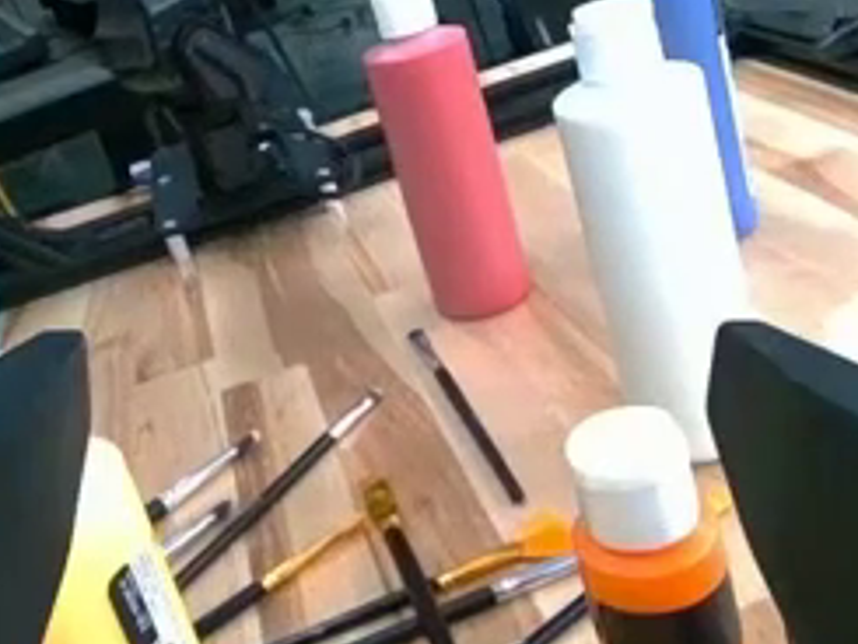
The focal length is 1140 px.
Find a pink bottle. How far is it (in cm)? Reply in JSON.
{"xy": [425, 89], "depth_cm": 51.5}
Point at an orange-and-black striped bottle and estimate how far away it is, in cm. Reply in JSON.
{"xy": [653, 544], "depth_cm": 24.9}
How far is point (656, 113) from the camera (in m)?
0.357
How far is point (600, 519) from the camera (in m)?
0.253
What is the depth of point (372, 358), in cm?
54.6
